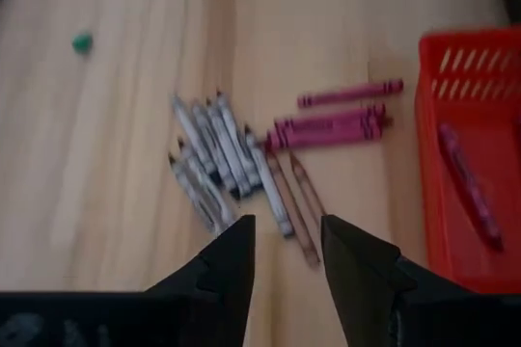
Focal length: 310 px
Query: Is it false or true that the grey crayon at x=281, y=216 lies on the side of the magenta crayon at x=365, y=91 opposite the left?
Result: false
Query: Trimming the picture from its left side, which would disappear sooner: the grey crayon at x=281, y=216 or the magenta crayon at x=365, y=91?
Result: the grey crayon
Query: Viewed upside down, would the magenta crayon at x=365, y=91 look lower in the photo than the grey crayon at x=281, y=216?
Result: yes
Query: Would cropping away the left half of this picture keep the part of the red tray at x=496, y=72 in view?
Result: yes
